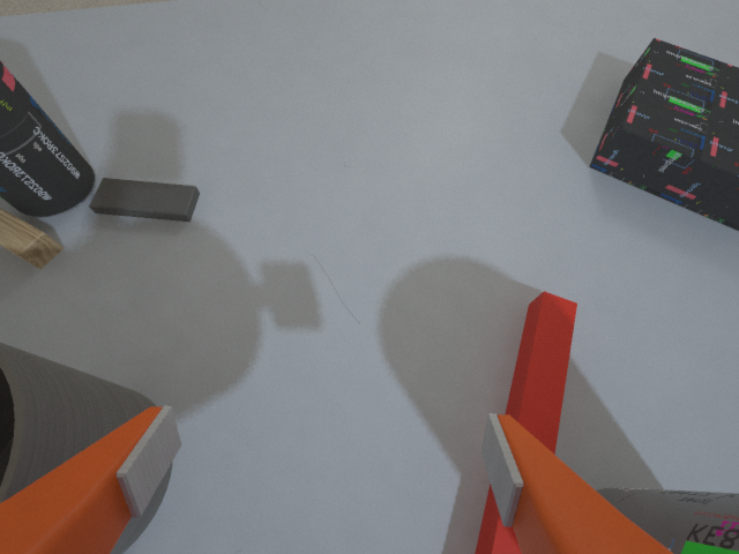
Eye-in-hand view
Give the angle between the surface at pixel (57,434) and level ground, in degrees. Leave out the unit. 90
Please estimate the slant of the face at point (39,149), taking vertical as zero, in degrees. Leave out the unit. 0
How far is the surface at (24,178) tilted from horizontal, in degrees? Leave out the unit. 90
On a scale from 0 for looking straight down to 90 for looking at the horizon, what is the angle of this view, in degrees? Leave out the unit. 27
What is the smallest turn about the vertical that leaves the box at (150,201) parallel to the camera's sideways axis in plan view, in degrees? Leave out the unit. 4
